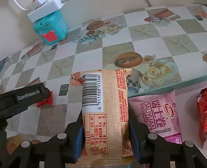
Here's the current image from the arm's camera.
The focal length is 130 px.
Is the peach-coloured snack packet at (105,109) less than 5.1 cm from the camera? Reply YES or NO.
NO
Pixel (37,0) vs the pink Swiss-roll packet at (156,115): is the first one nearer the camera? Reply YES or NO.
NO
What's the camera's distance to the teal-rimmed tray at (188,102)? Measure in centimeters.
14.8 cm
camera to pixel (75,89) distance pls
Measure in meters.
0.223 m
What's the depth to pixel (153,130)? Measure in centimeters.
11.5 cm
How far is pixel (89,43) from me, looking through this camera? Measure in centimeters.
28.5 cm
